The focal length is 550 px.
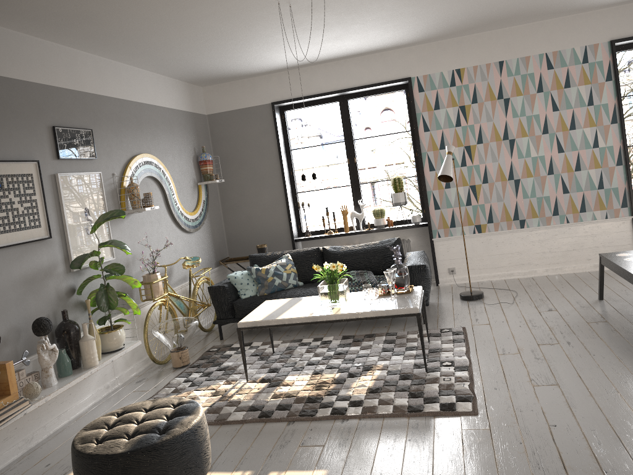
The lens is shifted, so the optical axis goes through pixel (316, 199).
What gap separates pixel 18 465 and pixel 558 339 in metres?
3.99

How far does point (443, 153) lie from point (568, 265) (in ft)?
6.53

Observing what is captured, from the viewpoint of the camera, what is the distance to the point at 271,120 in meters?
7.24

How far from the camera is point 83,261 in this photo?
13.9 ft

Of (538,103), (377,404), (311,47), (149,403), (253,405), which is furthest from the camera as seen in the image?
(538,103)

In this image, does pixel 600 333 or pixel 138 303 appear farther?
pixel 138 303

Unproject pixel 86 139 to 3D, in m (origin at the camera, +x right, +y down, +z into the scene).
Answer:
(-2.03, -0.53, 4.81)

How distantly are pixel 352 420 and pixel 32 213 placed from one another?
274 centimetres

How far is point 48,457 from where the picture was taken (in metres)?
3.59

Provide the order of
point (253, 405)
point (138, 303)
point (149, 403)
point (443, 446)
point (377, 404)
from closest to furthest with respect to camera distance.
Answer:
point (443, 446) < point (149, 403) < point (377, 404) < point (253, 405) < point (138, 303)

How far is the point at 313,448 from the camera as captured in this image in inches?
126

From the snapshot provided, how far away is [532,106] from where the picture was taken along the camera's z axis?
6502 mm

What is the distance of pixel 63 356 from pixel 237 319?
203 centimetres

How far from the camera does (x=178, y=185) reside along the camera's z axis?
21.0 feet

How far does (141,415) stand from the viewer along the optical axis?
10.4 ft

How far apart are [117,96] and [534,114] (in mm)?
4691

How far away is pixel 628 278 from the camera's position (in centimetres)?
440

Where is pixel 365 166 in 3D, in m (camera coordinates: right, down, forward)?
(3.42, -2.32, 38.06)

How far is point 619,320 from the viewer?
182 inches

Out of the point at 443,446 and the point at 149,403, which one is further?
the point at 149,403

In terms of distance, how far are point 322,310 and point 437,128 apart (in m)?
3.33

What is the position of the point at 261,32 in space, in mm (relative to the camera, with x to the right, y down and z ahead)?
(-520, -1591, 5194)
